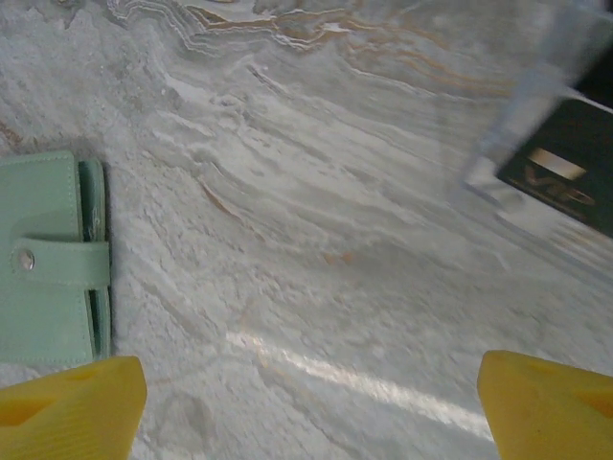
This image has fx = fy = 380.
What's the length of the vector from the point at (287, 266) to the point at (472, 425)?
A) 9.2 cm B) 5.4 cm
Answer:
A) 9.2 cm
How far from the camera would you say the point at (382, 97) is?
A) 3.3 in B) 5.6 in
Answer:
B) 5.6 in
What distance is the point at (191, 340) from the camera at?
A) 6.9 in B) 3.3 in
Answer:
A) 6.9 in
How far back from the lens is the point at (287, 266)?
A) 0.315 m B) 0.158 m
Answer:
B) 0.158 m
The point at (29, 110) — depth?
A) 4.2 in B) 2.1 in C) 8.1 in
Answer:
C) 8.1 in
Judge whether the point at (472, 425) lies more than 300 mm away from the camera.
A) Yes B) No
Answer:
B) No
